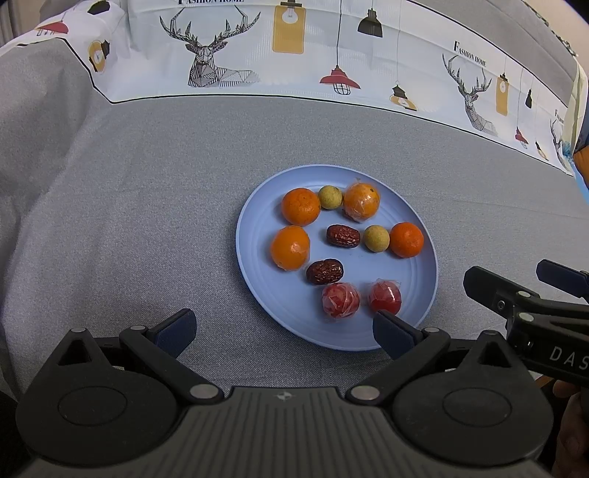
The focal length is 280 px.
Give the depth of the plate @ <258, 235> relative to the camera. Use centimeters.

Roughly 25.4cm.

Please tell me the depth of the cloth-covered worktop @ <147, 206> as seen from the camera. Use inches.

Roughly 10.2in.

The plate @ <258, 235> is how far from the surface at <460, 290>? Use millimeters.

Roughly 234mm.

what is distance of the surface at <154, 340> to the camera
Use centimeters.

Roughly 9.3cm.

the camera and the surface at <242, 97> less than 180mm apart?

No.

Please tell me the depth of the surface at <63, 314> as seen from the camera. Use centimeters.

Roughly 18.3cm.

